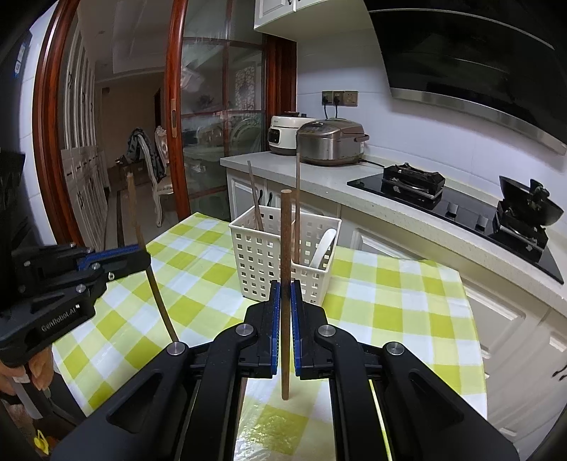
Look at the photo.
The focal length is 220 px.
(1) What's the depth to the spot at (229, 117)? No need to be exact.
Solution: 1.23 m from the camera.
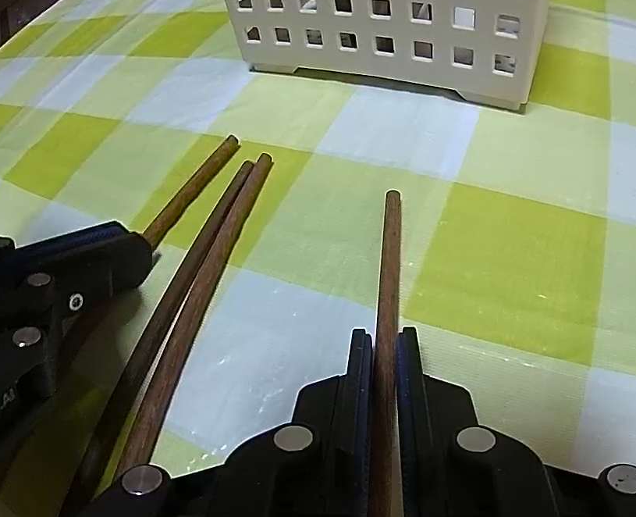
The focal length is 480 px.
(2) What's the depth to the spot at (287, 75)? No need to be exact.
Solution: 0.23 m from the camera.
